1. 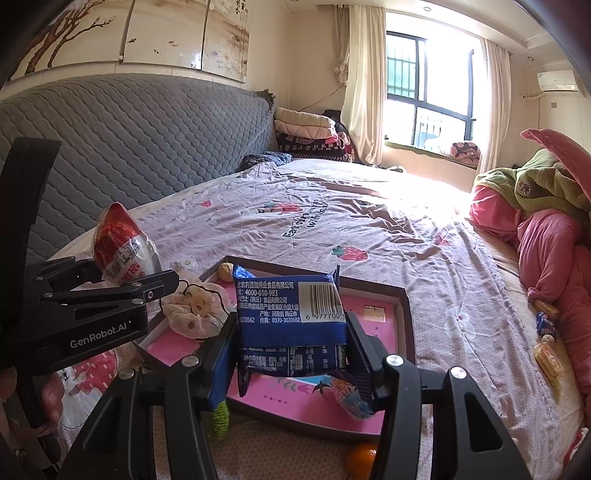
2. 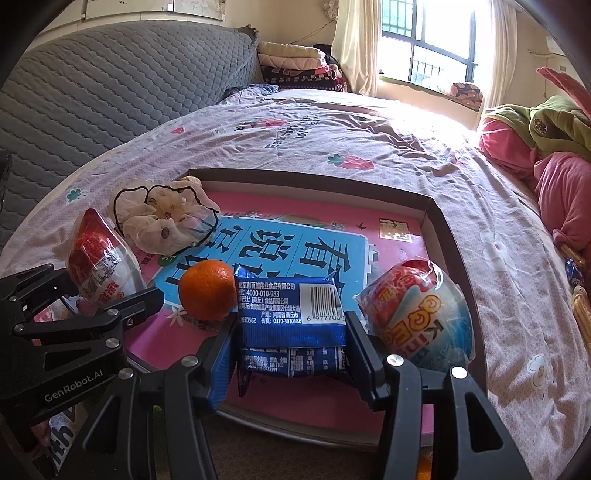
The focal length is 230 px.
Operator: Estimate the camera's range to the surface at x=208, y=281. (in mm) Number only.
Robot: 125
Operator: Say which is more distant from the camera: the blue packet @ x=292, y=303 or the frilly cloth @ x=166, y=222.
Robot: frilly cloth
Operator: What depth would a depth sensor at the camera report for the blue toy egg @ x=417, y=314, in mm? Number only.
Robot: 89
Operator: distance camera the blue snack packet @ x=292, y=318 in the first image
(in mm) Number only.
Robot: 99
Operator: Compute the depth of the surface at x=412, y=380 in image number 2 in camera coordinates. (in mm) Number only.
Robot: 60
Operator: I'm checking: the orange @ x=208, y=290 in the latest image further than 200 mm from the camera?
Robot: no
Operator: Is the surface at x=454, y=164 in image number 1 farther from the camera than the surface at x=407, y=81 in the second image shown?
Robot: yes
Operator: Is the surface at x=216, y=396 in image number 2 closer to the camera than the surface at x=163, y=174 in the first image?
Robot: yes
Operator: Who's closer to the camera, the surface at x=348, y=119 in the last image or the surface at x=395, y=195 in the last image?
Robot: surface at x=395, y=195 in the last image
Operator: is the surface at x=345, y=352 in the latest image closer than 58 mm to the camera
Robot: no
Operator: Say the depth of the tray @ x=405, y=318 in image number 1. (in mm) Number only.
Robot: 274
